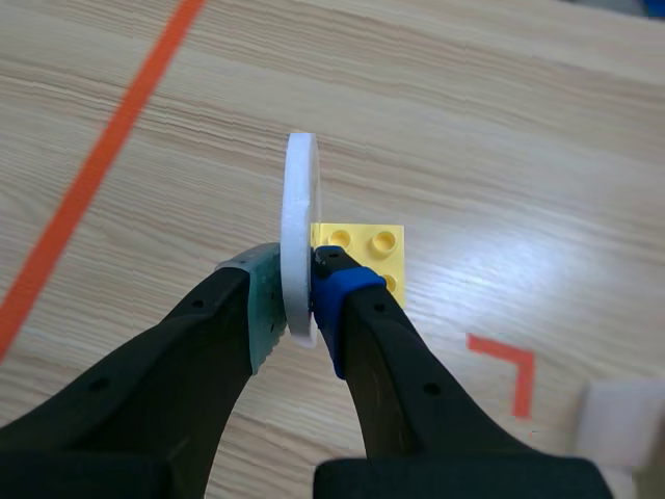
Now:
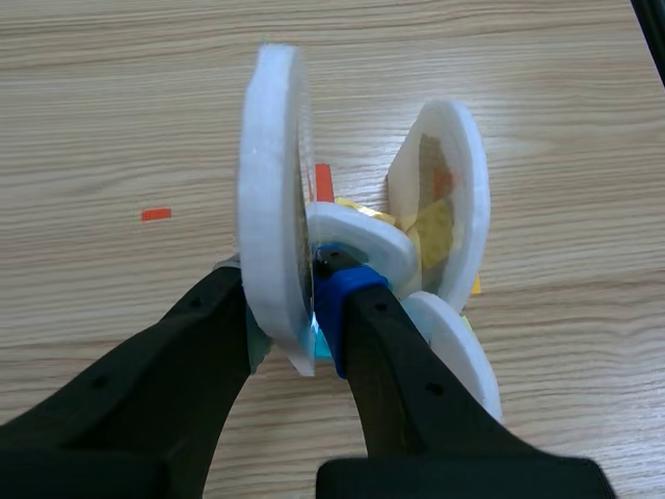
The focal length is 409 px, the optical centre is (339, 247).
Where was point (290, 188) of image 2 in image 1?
moved
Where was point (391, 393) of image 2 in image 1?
on the gripper
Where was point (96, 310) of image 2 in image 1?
[289, 393]
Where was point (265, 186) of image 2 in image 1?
moved
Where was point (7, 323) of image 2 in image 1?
hidden
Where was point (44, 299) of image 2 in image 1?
hidden
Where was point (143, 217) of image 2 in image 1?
hidden
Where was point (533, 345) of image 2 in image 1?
out of view
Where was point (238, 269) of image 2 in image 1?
on the gripper
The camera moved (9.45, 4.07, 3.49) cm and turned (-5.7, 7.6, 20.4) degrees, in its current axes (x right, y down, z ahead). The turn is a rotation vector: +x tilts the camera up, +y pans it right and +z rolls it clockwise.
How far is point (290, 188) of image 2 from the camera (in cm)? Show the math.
Same point in image 1: it moved, so can't triangulate
Estimated depth ≈ 7.9 cm
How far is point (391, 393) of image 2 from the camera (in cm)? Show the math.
Same point in image 1: it moves with the camera, so can't triangulate
Estimated depth ≈ 6.7 cm
